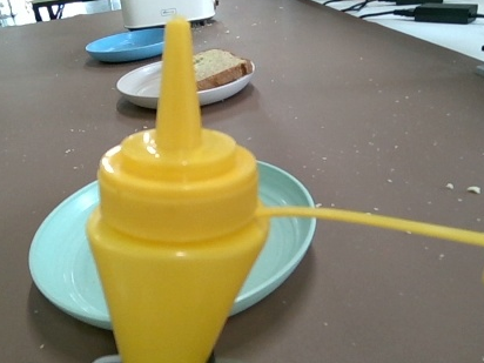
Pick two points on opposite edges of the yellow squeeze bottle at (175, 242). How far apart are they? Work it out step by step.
True size: about 3.8 cm
Endpoints: (96, 209), (247, 273)
Size in pixels = sqrt((247 - 96)^2 + (273 - 209)^2) = 164 px
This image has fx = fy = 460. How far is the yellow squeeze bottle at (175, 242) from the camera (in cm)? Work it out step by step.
Distance from the camera = focal length * true size / size in pixels = 460 * 3.8 / 164 = 10.7 cm
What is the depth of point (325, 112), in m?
0.535
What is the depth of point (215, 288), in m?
0.102
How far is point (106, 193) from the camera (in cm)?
10.0
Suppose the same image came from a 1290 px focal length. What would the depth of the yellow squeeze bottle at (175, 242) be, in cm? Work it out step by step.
Distance from the camera = focal length * true size / size in pixels = 1290 * 3.8 / 164 = 29.9 cm
